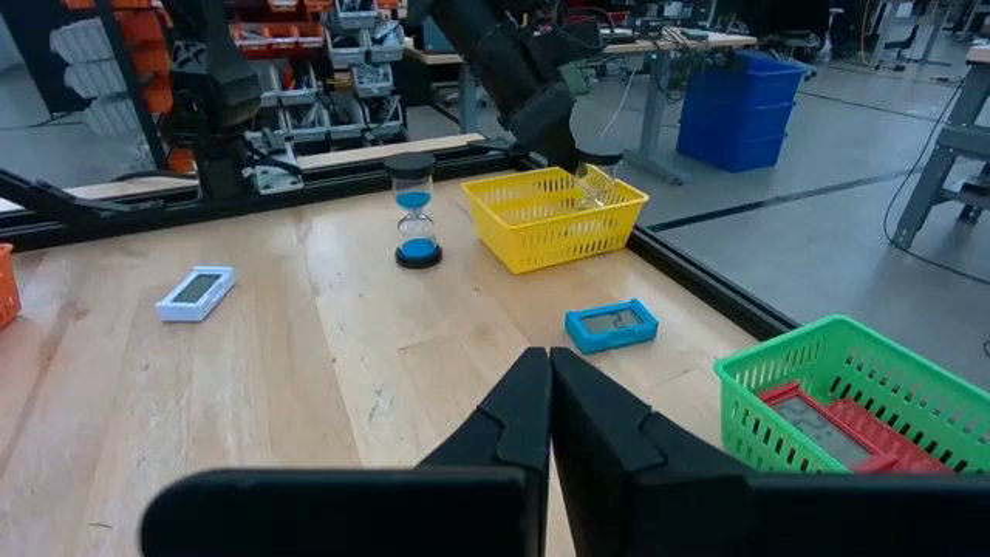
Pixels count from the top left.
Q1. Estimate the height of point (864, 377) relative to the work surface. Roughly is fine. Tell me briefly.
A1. Measured up from the work surface, point (864, 377) is at 4 centimetres.

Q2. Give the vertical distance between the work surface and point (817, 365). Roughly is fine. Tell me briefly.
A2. Relative to the work surface, the height of point (817, 365) is 3 centimetres.

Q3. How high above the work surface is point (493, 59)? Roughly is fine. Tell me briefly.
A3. Relative to the work surface, the height of point (493, 59) is 18 centimetres.

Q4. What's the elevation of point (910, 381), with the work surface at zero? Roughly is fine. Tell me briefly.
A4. Point (910, 381) is 5 centimetres above the work surface.

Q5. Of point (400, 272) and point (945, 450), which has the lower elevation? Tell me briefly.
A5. The one that's lower is point (400, 272).

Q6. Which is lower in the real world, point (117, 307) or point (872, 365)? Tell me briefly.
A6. Of point (117, 307) and point (872, 365), point (117, 307) is lower.

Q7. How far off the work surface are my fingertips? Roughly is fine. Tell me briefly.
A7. The tool tip's height over the work surface is 17 centimetres.

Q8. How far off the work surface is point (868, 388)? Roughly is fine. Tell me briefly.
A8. Measured up from the work surface, point (868, 388) is at 3 centimetres.

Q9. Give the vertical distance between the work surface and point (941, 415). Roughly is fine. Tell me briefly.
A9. Point (941, 415) is 4 centimetres above the work surface.

